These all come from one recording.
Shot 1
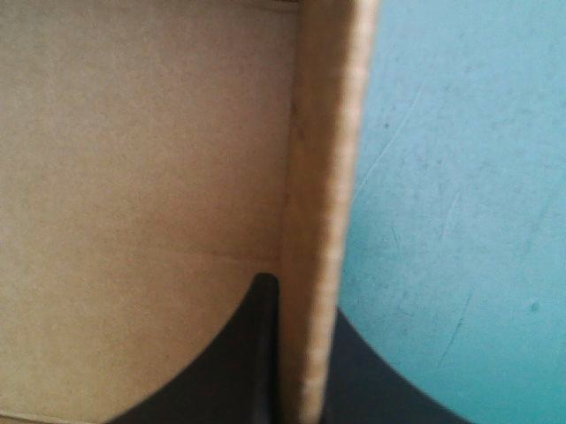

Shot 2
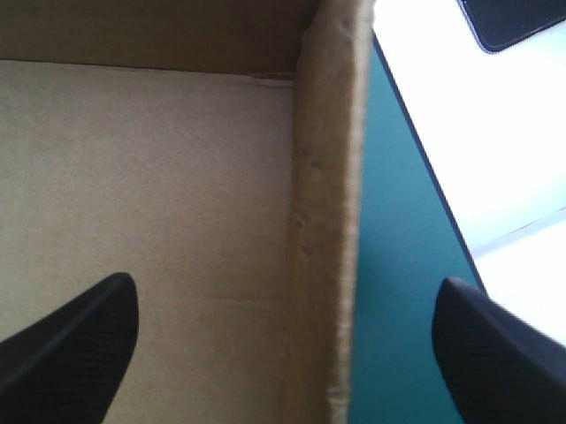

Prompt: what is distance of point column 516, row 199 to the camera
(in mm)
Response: 201

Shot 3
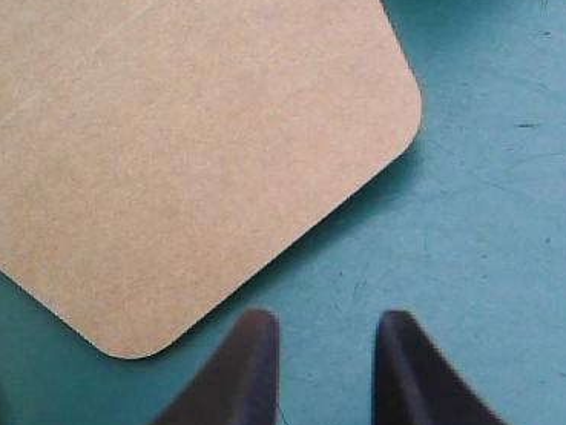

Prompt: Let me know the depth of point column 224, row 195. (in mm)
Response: 240

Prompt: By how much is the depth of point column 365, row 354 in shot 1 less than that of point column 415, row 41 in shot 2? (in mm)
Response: 120

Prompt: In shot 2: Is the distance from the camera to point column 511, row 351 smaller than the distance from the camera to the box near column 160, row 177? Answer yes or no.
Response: yes

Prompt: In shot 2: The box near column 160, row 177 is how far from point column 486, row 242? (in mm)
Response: 150

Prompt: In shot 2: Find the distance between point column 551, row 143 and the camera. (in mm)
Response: 201

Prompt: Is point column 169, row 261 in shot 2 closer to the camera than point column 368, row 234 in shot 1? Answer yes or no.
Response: yes

